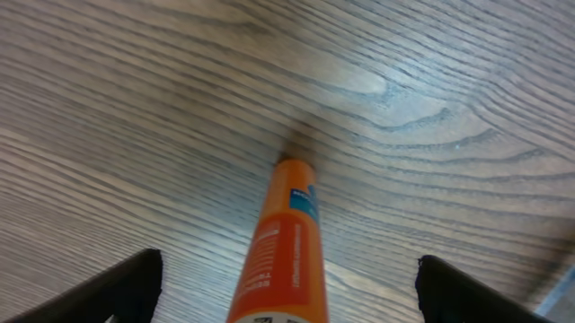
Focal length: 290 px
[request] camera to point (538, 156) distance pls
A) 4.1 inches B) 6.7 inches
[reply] B) 6.7 inches
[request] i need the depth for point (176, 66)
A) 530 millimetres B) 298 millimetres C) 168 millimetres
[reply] C) 168 millimetres
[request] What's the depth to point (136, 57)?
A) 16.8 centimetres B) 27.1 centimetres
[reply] A) 16.8 centimetres
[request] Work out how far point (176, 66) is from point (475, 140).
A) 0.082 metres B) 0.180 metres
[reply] B) 0.180 metres
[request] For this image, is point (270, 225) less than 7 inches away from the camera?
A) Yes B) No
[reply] A) Yes
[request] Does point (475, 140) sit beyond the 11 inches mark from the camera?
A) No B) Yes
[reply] A) No
